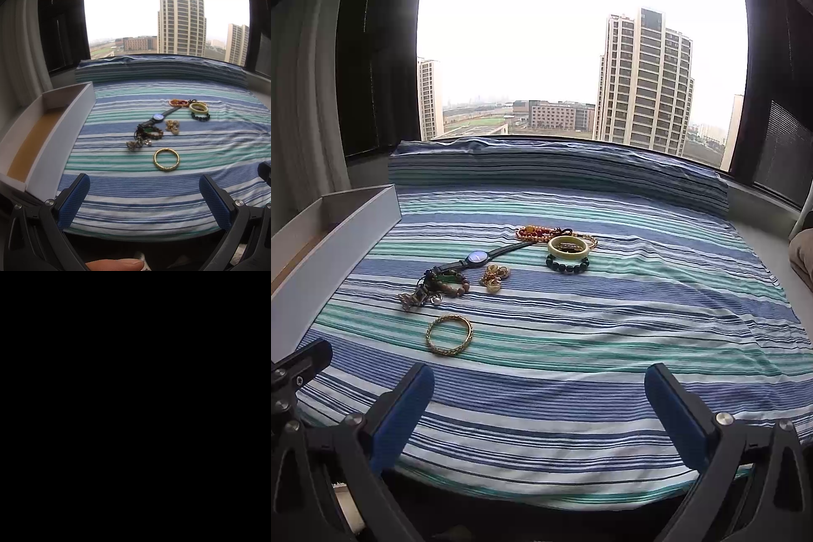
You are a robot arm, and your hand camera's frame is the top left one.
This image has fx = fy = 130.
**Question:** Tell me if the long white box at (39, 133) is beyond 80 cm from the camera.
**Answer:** No.

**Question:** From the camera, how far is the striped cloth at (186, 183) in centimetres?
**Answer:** 26.4 cm.

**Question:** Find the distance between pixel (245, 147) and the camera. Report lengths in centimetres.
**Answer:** 30.7 cm.

